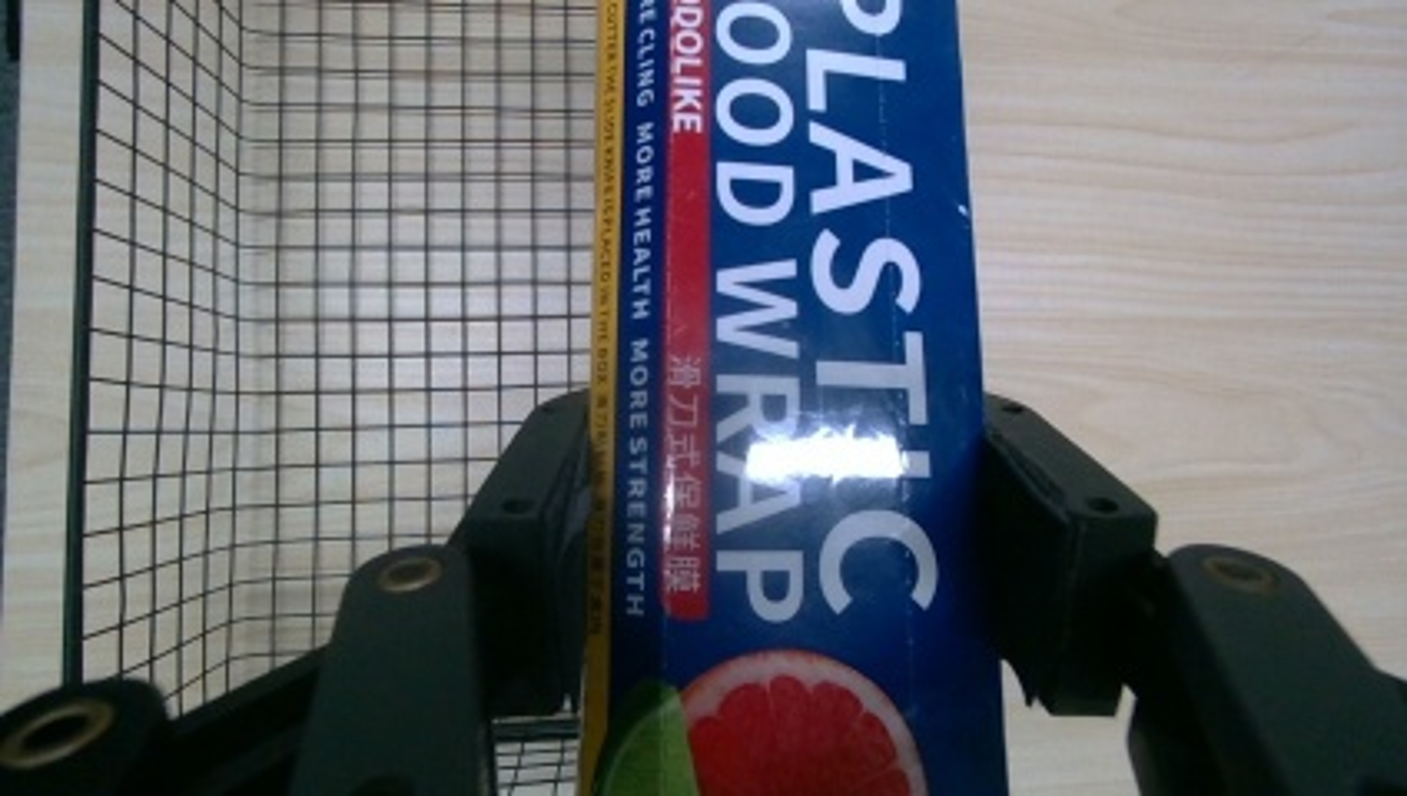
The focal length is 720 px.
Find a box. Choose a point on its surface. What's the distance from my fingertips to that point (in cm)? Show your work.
Where the fingertips would meet: at (765, 446), depth ≈ 11.4 cm
Box: at (794, 661), depth ≈ 7.3 cm
Forward = object depth − fingertip depth = 7.3 − 11.4 = -4.1 cm
Right of the fingertips ≈ 0.0 cm
Down from the fingertips ≈ 1.9 cm
Total distance = √(forward² + right² + down²) = √((-4.1)² + 0.0² + 1.9²) = 4.5 cm
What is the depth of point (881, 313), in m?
0.08
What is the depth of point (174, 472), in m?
0.25
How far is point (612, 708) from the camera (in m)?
0.07
